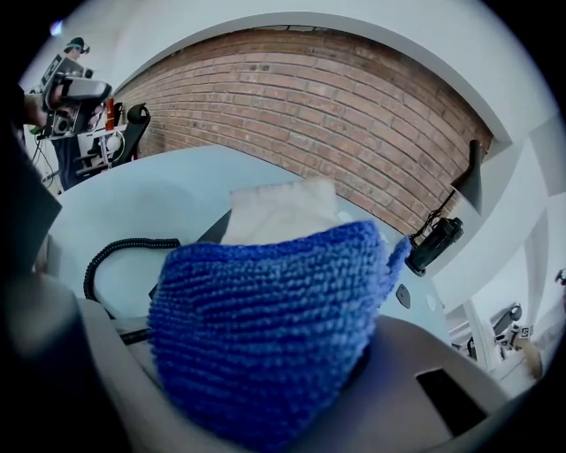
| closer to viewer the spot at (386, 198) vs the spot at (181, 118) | spot at (386, 198) |
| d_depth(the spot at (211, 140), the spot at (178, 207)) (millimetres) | 443 |
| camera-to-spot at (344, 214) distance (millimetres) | 433 |
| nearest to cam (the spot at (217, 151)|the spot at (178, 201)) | spot at (178, 201) |
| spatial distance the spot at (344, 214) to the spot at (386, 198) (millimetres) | 257 |
